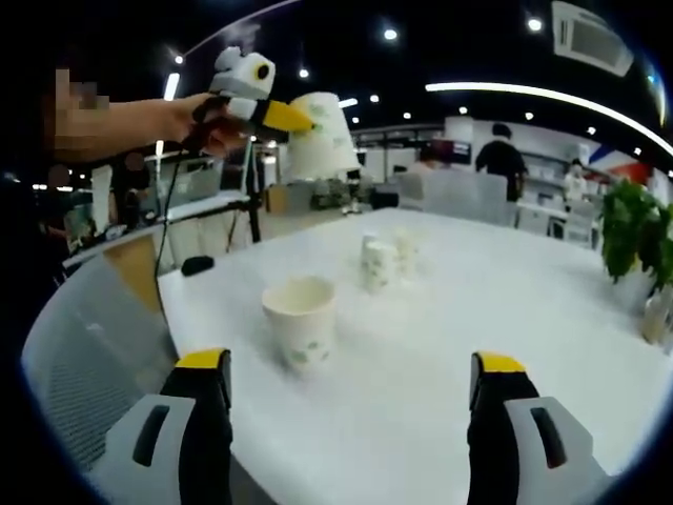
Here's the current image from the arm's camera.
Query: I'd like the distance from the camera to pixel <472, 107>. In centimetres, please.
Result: Approximately 351.2 cm.
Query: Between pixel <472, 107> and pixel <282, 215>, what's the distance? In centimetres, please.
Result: I get 509.6 cm.
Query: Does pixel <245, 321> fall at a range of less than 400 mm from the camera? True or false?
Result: true
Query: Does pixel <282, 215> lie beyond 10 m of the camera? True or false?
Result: false
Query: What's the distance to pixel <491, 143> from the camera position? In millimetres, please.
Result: It's 1781 mm away.
